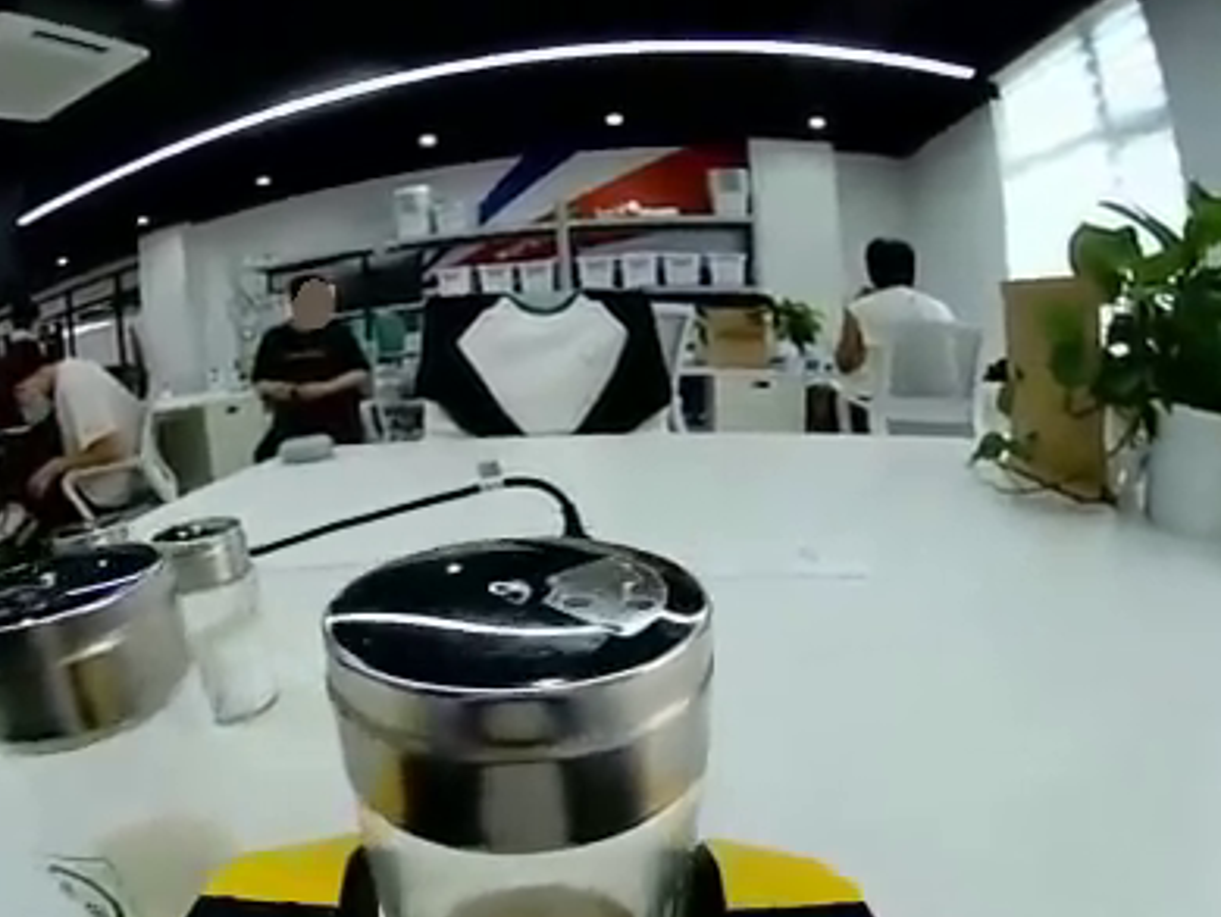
distance camera the shiny metal lid located at (521, 683)
Roughly is fine. Spell it out. Answer: Seven centimetres
Hey, how wide's the shiny metal lid located at (521, 683)? Roughly is fine. Spell it out. Answer: Five centimetres
How far into the scene is the small shaker located at (208, 558), counting from the camera? Roughly is fine. Spell it out. Answer: Twenty-six centimetres
